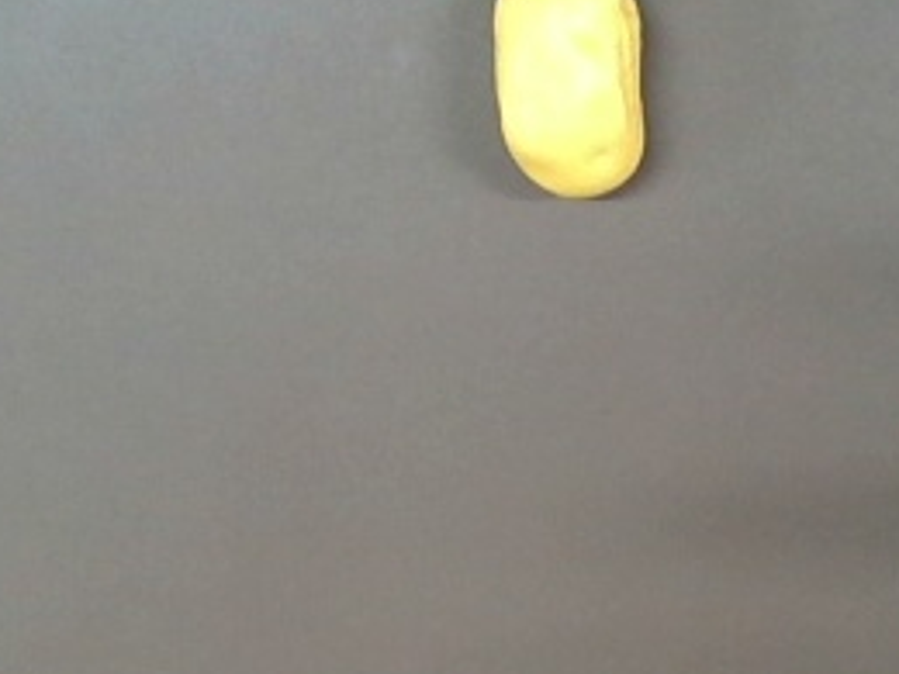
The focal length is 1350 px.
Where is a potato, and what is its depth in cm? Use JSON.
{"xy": [565, 19], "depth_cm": 50.6}
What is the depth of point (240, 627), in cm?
63.8
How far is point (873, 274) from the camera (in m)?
0.568
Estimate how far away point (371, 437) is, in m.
0.605
